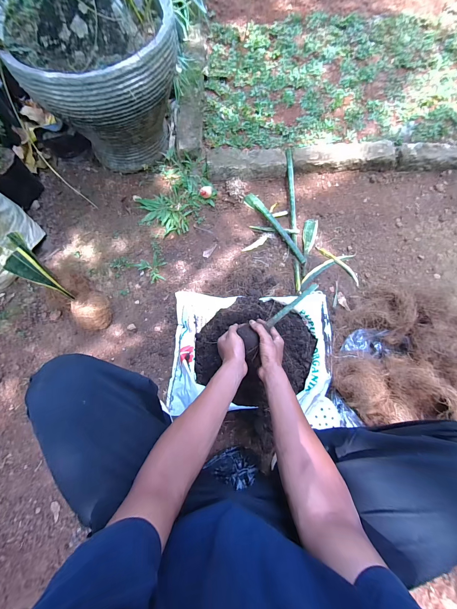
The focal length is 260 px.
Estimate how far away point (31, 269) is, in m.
0.631
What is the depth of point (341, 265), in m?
0.827
